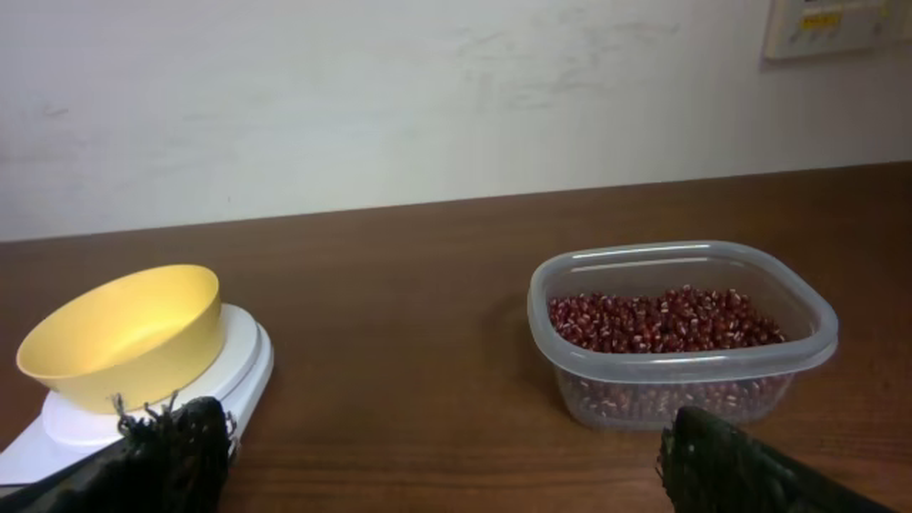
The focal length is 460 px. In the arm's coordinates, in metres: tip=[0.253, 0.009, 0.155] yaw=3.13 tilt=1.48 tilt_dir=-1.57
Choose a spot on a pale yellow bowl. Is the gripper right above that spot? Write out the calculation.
Pale yellow bowl: pixel (128, 342)
Going straight down, the gripper lands: below the picture
Gap right in the picture ≈ -0.266 m
Gap up in the picture ≈ 0.205 m
Picture right, in the arm's axes = (cos(yaw), sin(yaw)) = (cos(3.13), sin(3.13)) = (-1.000, 0.012)
Picture up, in the arm's axes = (-sin(yaw), cos(yaw)) = (-0.012, -1.000)
Move = gap right × picture right + gap up × picture up = -0.266 × (-1.000, 0.012) + 0.205 × (-0.012, -1.000) = (0.264, -0.208) m
New position = tip + move = (0.253, 0.009) + (0.264, -0.208) = (0.517, -0.199) m
Distance to move = √(0.264² + (-0.208)²) = 0.336 m
Lined up (within 0.02 m)? 0.336 ≥ 0.02, so no
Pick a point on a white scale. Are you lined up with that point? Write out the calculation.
White scale: pixel (67, 433)
Going straight down, the gripper lands: below the picture
Gap right in the picture ≈ -0.261 m
Gap up in the picture ≈ 0.128 m
Picture right, in the arm's axes = (cos(yaw), sin(yaw)) = (cos(3.13), sin(3.13)) = (-1.000, 0.012)
Picture up, in the arm's axes = (-sin(yaw), cos(yaw)) = (-0.012, -1.000)
Move = gap right × picture right + gap up × picture up = -0.261 × (-1.000, 0.012) + 0.128 × (-0.012, -1.000) = (0.259, -0.131) m
New position = tip + move = (0.253, 0.009) + (0.259, -0.131) = (0.512, -0.122) m
Distance to move = √(0.259² + (-0.131)²) = 0.290 m
Lined up (within 0.02 m)? 0.290 ≥ 0.02, so no
